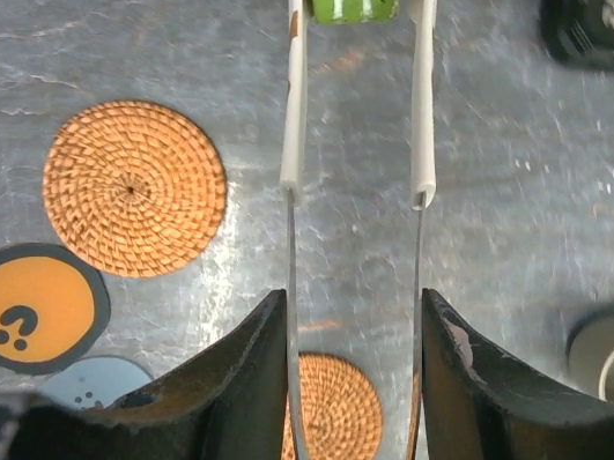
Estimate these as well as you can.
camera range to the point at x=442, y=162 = 31.7 centimeters
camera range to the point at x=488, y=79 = 31.0 centimeters
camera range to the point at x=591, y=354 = 30.1 centimeters
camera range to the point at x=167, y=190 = 31.4 centimeters
